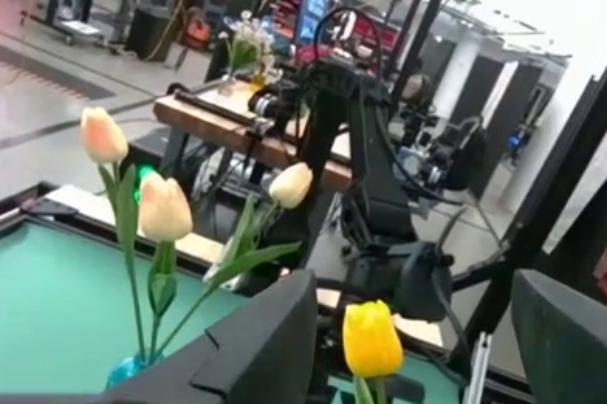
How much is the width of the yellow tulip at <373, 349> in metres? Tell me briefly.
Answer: Close to 0.032 m.
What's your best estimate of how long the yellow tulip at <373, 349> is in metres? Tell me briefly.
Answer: 0.046 m end to end.
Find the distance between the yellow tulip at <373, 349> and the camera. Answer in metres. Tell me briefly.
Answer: It's 0.302 m away.
